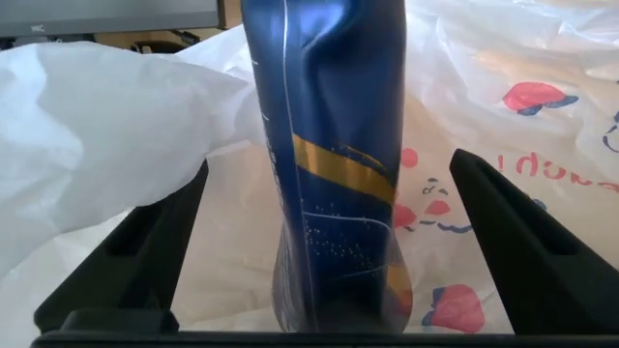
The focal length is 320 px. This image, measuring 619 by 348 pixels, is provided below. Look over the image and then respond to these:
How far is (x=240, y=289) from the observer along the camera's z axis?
158mm

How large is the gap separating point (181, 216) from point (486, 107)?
6.12 inches

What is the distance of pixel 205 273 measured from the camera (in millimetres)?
153

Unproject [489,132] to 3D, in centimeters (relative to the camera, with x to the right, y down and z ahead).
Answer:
(10.1, -2.3, 17.3)

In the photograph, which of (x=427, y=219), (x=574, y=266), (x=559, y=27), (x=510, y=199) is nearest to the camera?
(x=574, y=266)

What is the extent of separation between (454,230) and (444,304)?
0.047 metres

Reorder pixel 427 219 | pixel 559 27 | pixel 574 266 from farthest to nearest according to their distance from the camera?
pixel 427 219 > pixel 559 27 > pixel 574 266

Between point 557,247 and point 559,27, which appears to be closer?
point 557,247

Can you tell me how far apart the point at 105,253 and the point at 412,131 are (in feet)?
0.562

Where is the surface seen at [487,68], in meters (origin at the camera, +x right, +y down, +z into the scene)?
(0.088, -0.052, 0.153)

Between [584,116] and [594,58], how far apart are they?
0.090 ft

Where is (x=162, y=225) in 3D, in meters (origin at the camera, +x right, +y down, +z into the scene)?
(-0.037, 0.013, 0.082)

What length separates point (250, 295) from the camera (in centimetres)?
15.9

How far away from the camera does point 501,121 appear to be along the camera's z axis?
0.553 ft

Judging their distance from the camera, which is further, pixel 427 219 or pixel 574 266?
pixel 427 219

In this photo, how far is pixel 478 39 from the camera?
14.7cm

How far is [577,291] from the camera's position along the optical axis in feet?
0.219

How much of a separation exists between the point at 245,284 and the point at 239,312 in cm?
1.4

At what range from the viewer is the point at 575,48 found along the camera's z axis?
0.139m

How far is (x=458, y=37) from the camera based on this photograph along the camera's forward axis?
0.482 feet

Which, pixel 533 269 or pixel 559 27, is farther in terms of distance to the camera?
pixel 559 27

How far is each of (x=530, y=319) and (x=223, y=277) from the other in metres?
0.125

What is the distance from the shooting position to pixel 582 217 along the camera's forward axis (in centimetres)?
15.5
